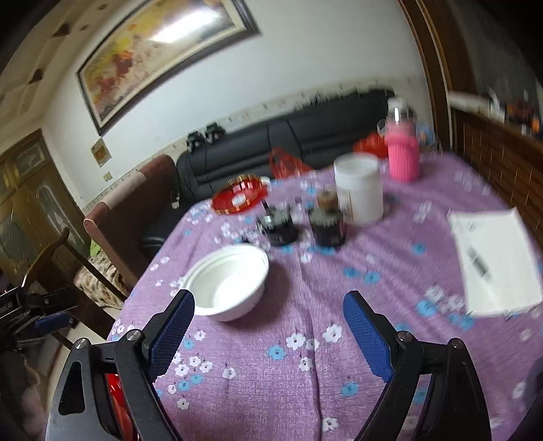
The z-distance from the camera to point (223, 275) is 35.1cm.
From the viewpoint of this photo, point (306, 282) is 30.4cm away.
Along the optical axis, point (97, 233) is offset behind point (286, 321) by 71.9cm.
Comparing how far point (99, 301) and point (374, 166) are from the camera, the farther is point (99, 301).
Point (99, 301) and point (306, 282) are 242.9cm apart.
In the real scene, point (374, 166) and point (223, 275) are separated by 31.7cm, point to point.
